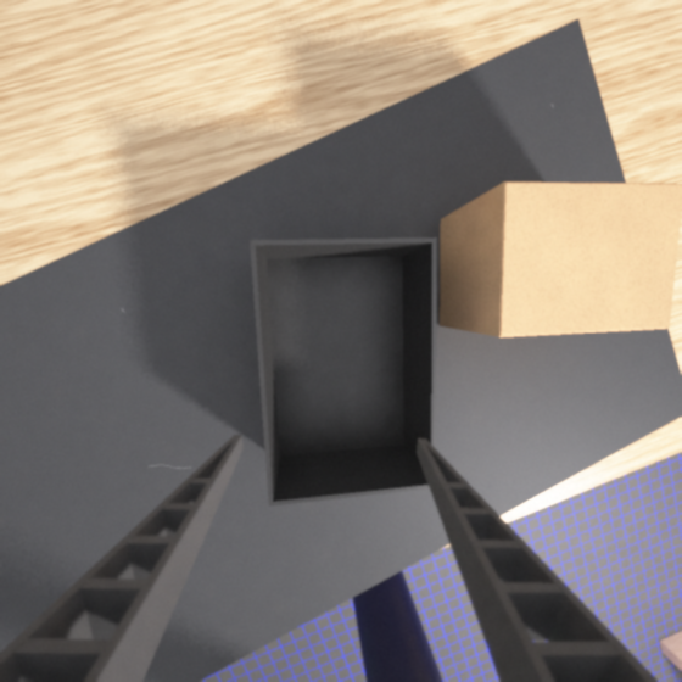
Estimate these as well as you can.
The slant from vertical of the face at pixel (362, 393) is 90°.
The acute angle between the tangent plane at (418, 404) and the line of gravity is 0°.
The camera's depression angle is 80°.
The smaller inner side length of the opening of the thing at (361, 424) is 10.5 cm.
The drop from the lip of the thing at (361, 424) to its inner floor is 5.9 cm.
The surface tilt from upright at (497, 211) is 1°.
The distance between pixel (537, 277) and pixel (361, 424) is 16.5 cm.
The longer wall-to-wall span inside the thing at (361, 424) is 15.8 cm.
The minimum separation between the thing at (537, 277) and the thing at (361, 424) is 3.0 cm.
